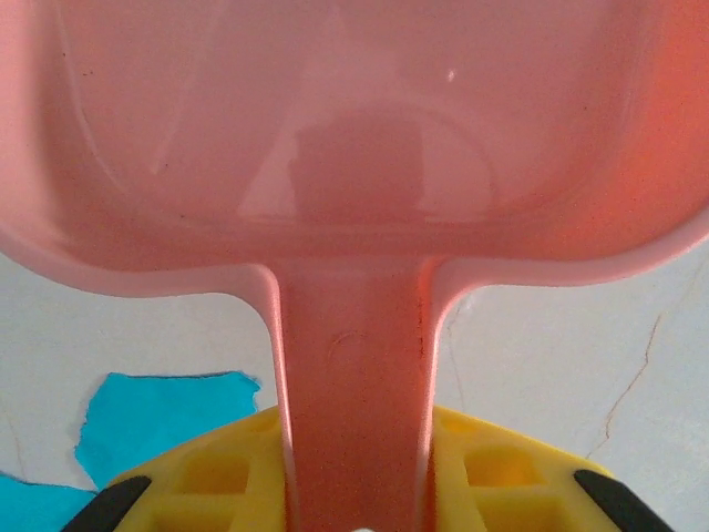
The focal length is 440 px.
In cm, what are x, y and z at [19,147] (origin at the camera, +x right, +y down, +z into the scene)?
(-5.9, -2.1, 7.6)

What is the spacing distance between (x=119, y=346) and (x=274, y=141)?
83mm

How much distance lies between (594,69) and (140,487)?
11.5cm

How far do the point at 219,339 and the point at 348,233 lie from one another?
61 mm

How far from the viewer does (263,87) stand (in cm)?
9.5

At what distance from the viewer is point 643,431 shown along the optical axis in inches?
5.99

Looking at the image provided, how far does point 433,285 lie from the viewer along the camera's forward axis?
2.49 inches

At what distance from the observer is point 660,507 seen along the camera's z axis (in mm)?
166

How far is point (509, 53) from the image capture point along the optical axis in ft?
0.306

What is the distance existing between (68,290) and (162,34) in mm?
77

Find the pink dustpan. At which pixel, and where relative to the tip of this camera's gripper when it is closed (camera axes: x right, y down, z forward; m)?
[355, 166], offset (-0.002, -0.057, 0.004)

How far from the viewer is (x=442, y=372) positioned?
140 millimetres

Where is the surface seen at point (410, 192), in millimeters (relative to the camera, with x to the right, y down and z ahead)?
(12, -16, 98)

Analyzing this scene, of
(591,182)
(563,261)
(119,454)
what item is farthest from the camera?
(119,454)

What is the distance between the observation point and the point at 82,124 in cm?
9.1

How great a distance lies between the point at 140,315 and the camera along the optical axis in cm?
12.8

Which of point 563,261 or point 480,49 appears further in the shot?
point 480,49
